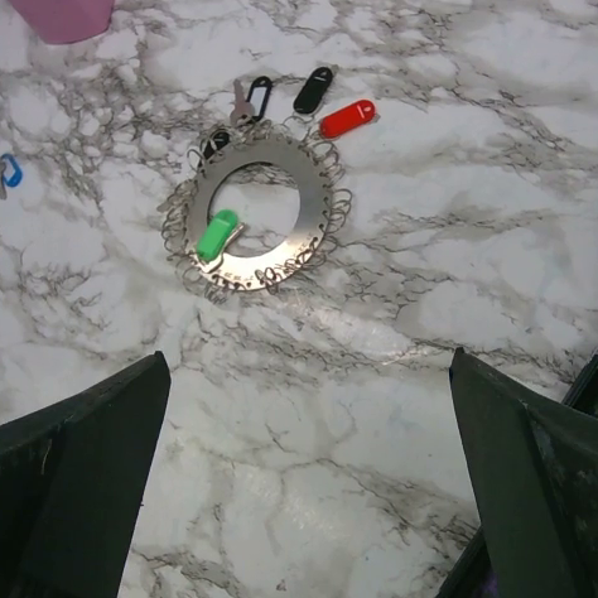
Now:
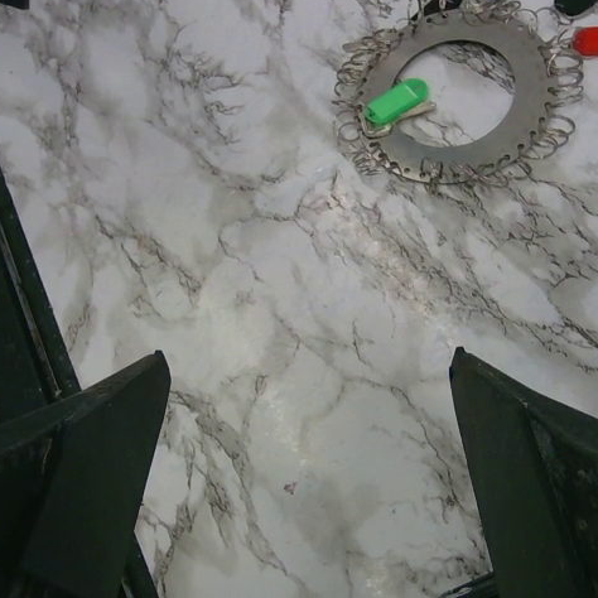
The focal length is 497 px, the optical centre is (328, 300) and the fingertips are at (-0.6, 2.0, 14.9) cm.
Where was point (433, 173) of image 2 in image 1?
[269, 276]
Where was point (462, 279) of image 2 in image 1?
[328, 347]
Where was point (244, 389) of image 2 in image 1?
[208, 524]
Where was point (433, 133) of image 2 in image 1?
[255, 245]
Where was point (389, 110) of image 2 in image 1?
[213, 244]
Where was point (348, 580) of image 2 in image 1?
out of view
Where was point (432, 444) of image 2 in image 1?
[368, 488]
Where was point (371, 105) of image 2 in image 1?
[199, 246]
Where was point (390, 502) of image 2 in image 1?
[361, 553]
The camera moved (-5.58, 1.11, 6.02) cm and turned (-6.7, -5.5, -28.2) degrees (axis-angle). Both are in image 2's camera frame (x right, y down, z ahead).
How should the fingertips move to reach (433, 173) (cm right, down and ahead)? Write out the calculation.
In image 1: (269, 276)
Lens distortion: small
With the camera's turn undone = (269, 276) rotated by (6.7, 5.5, 28.2) degrees = (347, 206)
Shift in x = 347 - 433 = -86 px
Pixels from centre = 347 - 328 = 19 px
Depth = (focal length · move right - pixels from centre · move ahead) / shift = (497 · (-5.58) - 19 · 6.02) / (-86) = (-2773.26 - 114.38) / (-86) = -2887.64 / (-86) = 33.6 cm
Right of the camera = (x - centre x) · depth / focal length = (433 - 328) · 33.6 / 497 = 7.1 cm
Down from the camera = (y - centre y) · depth / focal length = (173 - 300) · 33.6 / 497 = -8.6 cm
Offset = (right, down, depth) - fingertips = (7.1, -8.6, 33.6) - (-0.6, 2.0, 14.9) = (7.7, -10.6, 18.7) cm
Between the fingers? no
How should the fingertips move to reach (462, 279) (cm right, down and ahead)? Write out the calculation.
In image 1: (328, 347)
Lens distortion: small
With the camera's turn undone = (328, 347) rotated by (6.7, 5.5, 28.2) degrees = (366, 297)
Shift in x = 366 - 462 = -96 px
Pixels from centre = 366 - 328 = 38 px
Depth = (focal length · move right - pixels from centre · move ahead) / shift = (497 · (-5.58) - 38 · 6.02) / (-96) = (-2773.26 - 228.76) / (-96) = -3002.02 / (-96) = 31.3 cm
Right of the camera = (x - centre x) · depth / focal length = (462 - 328) · 31.3 / 497 = 8.4 cm
Down from the camera = (y - centre y) · depth / focal length = (279 - 300) · 31.3 / 497 = -1.3 cm
Offset = (right, down, depth) - fingertips = (8.4, -1.3, 31.3) - (-0.6, 2.0, 14.9) = (9.0, -3.3, 16.4) cm
Between the fingers? no
